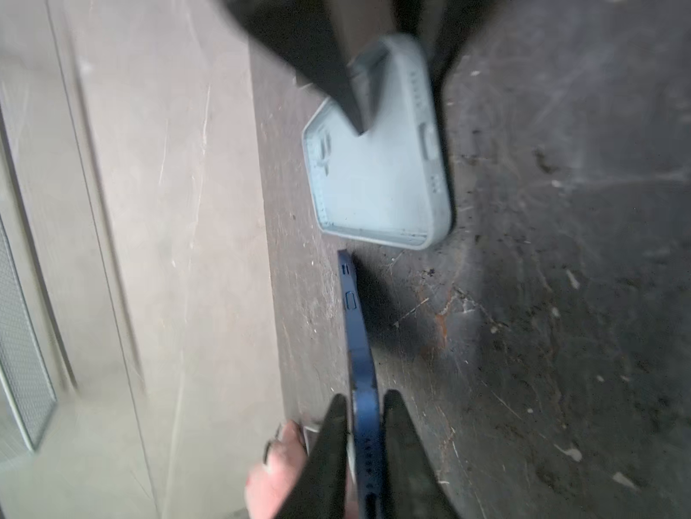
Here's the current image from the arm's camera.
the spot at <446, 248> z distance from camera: 12.5 cm
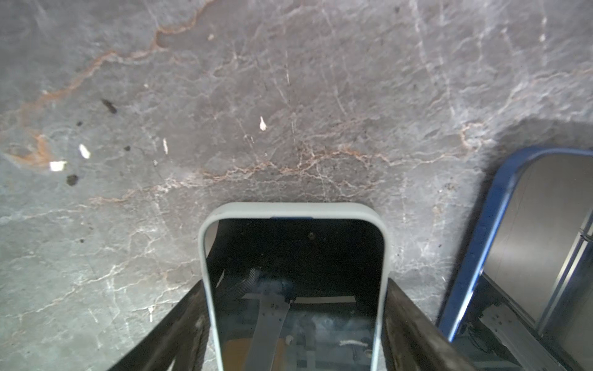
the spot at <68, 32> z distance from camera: 7.1 cm
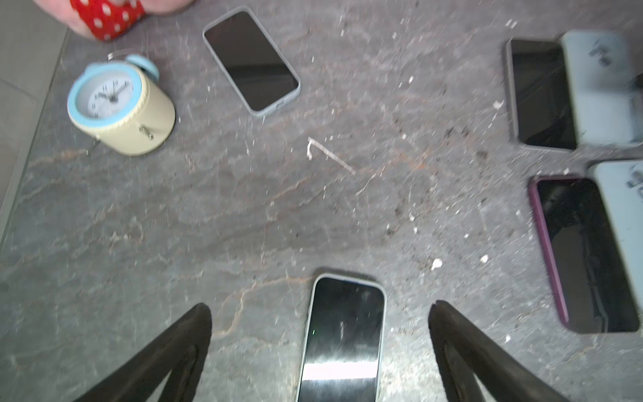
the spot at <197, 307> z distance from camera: 8.8 cm
